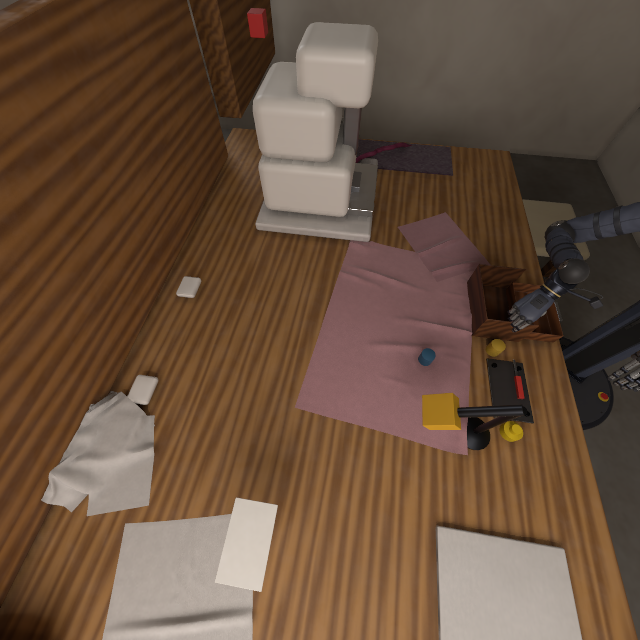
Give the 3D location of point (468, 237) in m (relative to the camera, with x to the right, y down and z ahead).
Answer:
(0.710, -0.394, 1.477)

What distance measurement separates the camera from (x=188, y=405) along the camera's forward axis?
107.8cm

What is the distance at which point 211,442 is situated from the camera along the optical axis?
3.335ft

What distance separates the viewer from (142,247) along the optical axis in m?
1.169

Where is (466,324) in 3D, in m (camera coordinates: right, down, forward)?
(0.583, 0.018, 1.230)

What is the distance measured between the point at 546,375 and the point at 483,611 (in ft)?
2.491

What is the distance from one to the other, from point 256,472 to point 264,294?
68.1 cm

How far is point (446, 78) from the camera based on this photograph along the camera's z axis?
2.600 meters

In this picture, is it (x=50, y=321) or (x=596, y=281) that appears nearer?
(x=50, y=321)

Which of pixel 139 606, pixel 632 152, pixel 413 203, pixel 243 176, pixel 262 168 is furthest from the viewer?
pixel 632 152

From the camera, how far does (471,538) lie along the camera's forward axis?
87.3 centimetres

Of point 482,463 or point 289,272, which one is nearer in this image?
point 482,463

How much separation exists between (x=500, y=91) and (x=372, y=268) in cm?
247.3

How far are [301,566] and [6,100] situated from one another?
133.3 centimetres

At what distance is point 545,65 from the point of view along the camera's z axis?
2.432 meters

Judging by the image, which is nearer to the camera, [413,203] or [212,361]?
[212,361]

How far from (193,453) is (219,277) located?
2.351 feet

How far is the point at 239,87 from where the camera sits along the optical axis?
1.917 meters

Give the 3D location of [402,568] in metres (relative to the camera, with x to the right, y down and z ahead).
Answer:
(0.227, 0.684, 0.851)

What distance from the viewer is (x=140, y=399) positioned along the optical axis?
1058 mm

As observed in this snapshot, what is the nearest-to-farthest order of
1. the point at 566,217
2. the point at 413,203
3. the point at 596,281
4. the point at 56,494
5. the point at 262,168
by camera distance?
the point at 56,494 < the point at 262,168 < the point at 413,203 < the point at 566,217 < the point at 596,281

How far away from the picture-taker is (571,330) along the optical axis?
203.8 cm

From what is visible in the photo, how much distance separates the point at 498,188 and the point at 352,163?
0.885 meters
